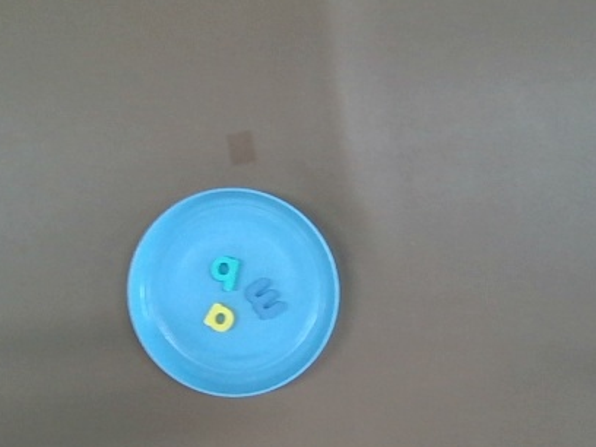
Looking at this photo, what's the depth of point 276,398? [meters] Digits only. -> 0.55
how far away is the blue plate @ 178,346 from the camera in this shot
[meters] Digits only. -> 0.54
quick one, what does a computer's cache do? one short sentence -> It keeps recently or often used data close by so it can be accessed faster.
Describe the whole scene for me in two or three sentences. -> A round blue plate sits on a plain brownish surface with three small letter-shaped pieces on it. One piece is green, one is yellow and one is a darker blue. There's also a small brown square mark on the surface just above the plate.
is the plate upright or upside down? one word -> Upright
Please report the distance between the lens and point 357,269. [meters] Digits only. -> 0.55
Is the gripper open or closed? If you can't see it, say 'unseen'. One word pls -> Unseen
